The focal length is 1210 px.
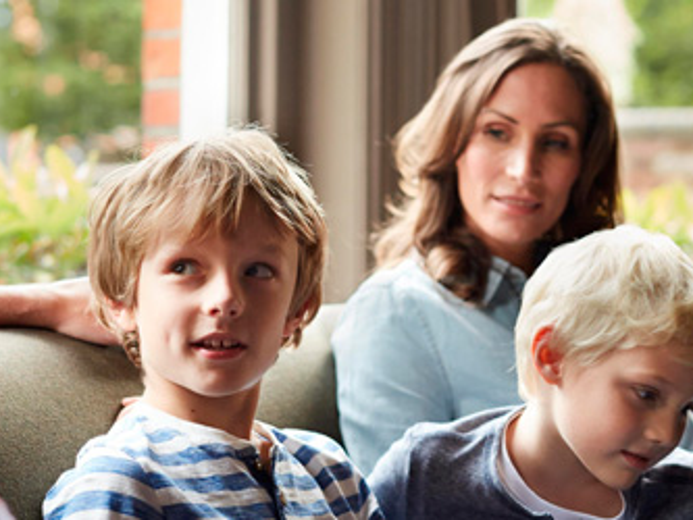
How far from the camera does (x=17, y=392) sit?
1325 mm

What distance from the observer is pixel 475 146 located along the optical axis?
6.32 ft

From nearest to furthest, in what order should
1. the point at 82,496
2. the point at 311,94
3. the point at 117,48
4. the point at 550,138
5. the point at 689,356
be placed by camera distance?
the point at 82,496, the point at 689,356, the point at 550,138, the point at 311,94, the point at 117,48

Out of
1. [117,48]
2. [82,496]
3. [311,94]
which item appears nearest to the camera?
[82,496]

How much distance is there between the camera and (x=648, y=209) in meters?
2.96

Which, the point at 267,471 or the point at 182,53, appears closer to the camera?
the point at 267,471

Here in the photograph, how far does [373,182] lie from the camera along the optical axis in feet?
8.29

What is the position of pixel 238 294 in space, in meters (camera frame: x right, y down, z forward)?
(-0.11, 0.03, 1.23)

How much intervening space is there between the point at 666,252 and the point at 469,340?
467 mm

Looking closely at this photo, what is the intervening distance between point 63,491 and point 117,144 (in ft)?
6.74

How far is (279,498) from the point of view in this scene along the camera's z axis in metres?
1.25

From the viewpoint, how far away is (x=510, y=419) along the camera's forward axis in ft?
5.00

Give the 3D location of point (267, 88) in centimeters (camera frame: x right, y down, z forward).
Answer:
(-16, -36, 252)

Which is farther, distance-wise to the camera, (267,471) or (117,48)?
(117,48)

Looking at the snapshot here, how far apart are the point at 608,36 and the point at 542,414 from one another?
1940mm

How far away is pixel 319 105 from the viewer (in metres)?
2.56

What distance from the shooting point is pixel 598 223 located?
205 cm

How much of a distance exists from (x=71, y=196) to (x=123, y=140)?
765 mm

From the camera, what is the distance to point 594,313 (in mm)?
1380

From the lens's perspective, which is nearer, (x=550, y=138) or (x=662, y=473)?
(x=662, y=473)

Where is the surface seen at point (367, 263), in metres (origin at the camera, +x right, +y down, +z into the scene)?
(0.04, 0.01, 2.54)

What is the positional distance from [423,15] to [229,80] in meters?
0.43

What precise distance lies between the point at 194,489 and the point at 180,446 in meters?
0.05
